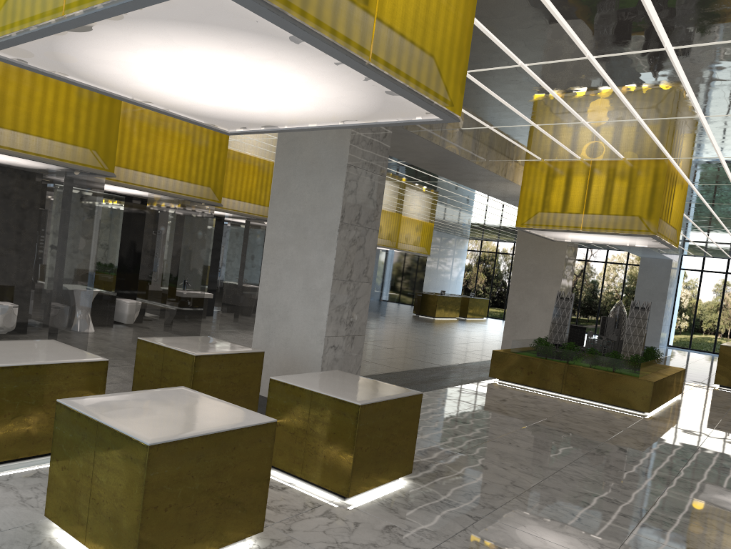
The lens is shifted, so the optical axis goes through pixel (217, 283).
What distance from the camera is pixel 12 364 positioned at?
6.50 meters

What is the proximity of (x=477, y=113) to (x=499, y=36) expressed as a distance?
4.04 metres

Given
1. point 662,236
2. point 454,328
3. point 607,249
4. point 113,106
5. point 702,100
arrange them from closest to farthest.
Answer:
point 702,100, point 113,106, point 662,236, point 454,328, point 607,249

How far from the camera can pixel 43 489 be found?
620cm

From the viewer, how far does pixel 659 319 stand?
121 ft

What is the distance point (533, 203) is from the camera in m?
15.7

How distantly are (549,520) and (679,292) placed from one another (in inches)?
1673

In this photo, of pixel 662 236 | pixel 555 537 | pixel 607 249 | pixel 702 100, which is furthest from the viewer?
pixel 607 249

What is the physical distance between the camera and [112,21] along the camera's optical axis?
4351mm

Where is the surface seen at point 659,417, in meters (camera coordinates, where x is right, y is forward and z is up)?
(10.33, 14.23, -3.13)

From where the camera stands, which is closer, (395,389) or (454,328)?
(395,389)

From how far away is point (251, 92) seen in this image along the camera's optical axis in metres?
5.79

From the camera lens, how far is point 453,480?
8.01m

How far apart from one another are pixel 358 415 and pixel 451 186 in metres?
17.3

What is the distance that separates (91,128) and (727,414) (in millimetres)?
17505

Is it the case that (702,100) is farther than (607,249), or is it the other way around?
(607,249)

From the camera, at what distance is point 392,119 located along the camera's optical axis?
20.2ft

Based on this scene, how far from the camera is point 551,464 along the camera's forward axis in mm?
9321

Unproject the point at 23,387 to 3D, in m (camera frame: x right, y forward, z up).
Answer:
(-2.11, 6.61, -1.12)

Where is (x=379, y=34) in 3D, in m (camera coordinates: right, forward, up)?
(1.25, 4.66, 1.90)

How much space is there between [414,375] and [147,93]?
1209cm

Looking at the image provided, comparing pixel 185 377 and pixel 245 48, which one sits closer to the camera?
pixel 245 48

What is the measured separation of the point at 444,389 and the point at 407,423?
25.2 feet
